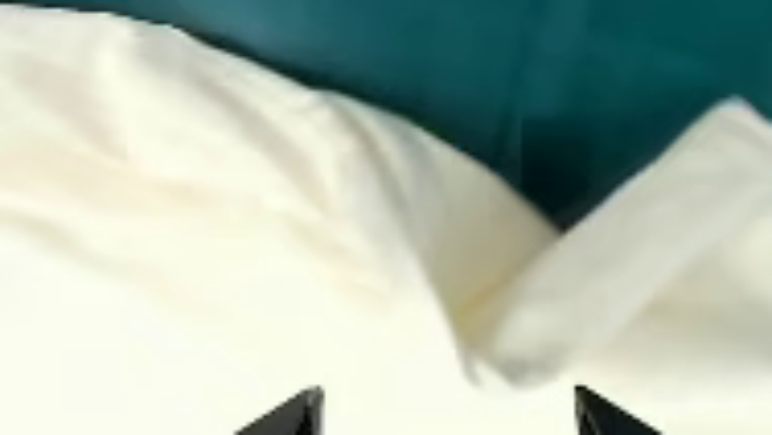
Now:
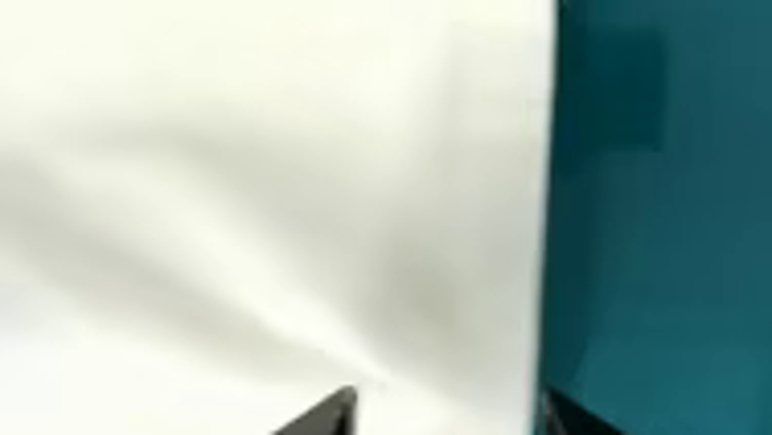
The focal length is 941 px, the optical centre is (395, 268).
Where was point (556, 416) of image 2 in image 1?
on the gripper
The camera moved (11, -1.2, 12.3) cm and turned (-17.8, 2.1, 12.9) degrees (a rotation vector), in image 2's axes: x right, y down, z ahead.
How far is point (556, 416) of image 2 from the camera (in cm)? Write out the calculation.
In image 1: it moves with the camera, so can't triangulate
Depth ~ 15.4 cm
